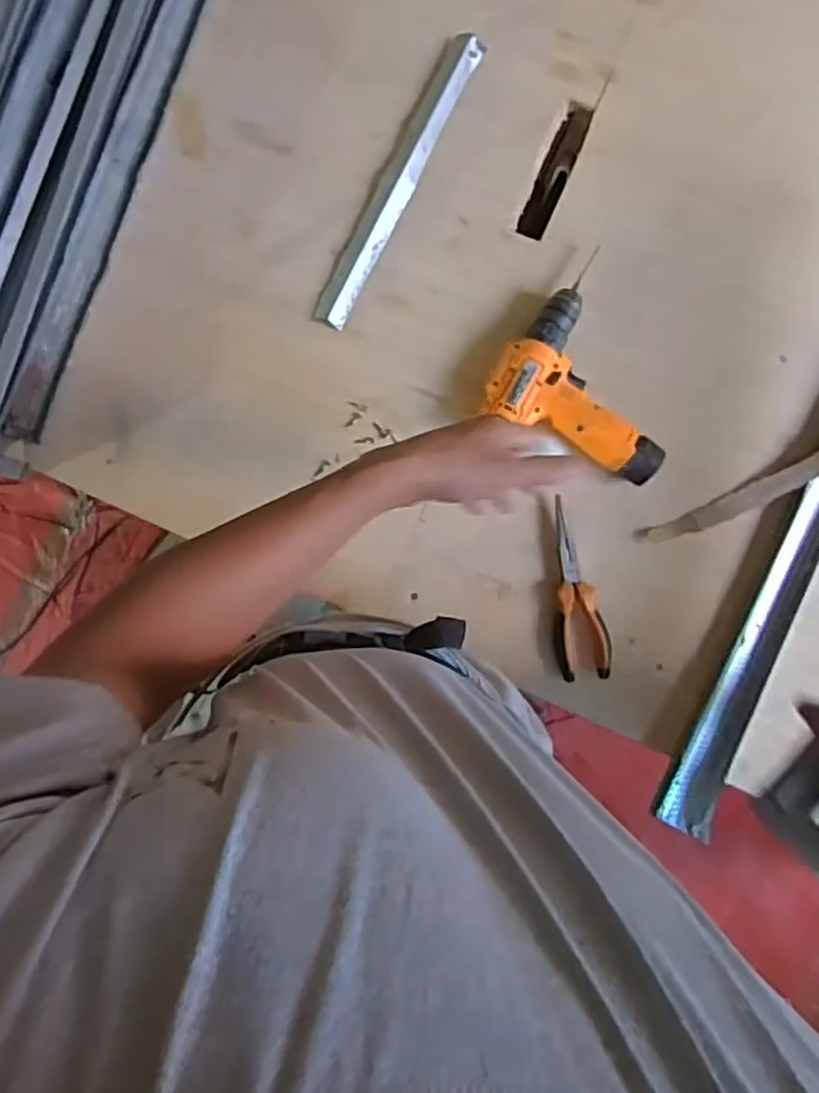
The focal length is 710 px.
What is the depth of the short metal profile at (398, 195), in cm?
85.8
